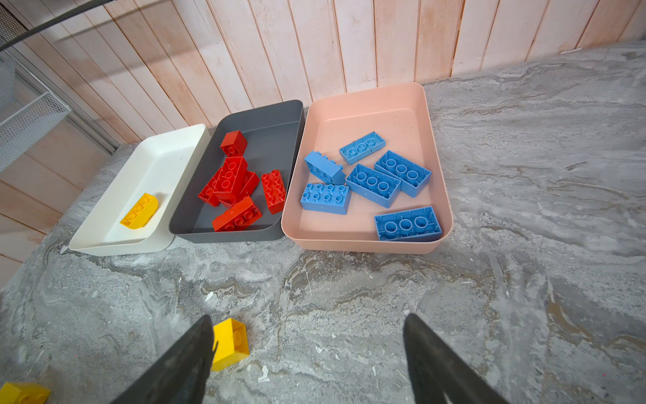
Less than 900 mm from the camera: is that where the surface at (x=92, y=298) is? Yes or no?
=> yes
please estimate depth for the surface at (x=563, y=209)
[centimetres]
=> 24 cm
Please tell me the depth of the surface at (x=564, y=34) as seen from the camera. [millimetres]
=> 375 mm
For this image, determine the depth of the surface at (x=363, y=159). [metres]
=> 0.35 m
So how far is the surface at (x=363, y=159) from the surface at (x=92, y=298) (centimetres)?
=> 47 cm
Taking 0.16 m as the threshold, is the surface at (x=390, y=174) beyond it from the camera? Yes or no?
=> yes
